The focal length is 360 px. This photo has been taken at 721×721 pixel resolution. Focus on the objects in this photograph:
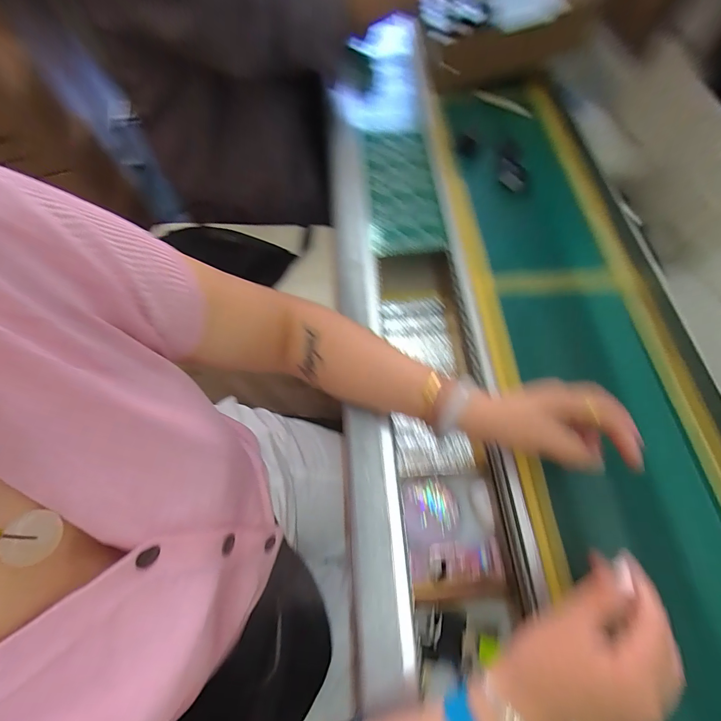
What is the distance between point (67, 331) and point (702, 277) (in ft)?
2.252

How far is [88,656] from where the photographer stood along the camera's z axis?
0.623 feet

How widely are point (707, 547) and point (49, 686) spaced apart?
506 millimetres

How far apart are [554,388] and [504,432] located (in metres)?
0.055

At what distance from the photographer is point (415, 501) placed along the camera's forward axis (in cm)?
40.6

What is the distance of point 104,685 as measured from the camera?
0.192 meters

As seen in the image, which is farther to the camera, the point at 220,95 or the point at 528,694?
the point at 220,95

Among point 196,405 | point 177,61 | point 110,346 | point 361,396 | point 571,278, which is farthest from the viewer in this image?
point 177,61

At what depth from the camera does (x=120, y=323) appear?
0.727 ft

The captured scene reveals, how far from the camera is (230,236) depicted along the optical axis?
2.459 ft

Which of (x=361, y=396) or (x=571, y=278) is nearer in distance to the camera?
(x=361, y=396)

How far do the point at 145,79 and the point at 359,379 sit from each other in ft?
2.564

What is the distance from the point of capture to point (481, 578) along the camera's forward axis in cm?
37.2

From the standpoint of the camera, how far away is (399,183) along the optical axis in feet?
1.795

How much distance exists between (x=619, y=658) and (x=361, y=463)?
229 mm

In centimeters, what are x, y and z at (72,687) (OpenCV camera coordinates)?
(-14.5, 16.5, 18.1)

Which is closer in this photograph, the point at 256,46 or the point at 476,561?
the point at 476,561

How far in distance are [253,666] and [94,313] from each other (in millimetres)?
340

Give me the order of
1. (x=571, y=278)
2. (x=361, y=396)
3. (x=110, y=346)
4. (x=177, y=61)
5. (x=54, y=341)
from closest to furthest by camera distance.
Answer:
(x=54, y=341)
(x=110, y=346)
(x=361, y=396)
(x=571, y=278)
(x=177, y=61)

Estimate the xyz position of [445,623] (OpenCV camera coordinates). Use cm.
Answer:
(8.6, 26.5, 36.1)

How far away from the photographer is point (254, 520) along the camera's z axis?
0.323 meters

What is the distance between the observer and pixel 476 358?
0.420m

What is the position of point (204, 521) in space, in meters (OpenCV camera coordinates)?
(-0.115, 0.119, 0.265)
